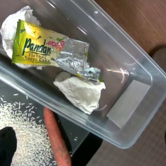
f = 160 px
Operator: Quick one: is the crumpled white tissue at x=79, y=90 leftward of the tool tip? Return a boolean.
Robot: True
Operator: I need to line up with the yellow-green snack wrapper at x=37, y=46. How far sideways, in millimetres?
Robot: Left: 72 millimetres
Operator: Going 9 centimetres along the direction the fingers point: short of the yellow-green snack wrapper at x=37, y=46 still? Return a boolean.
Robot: True
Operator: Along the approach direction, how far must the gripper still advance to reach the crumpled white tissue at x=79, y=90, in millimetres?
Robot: 156 millimetres
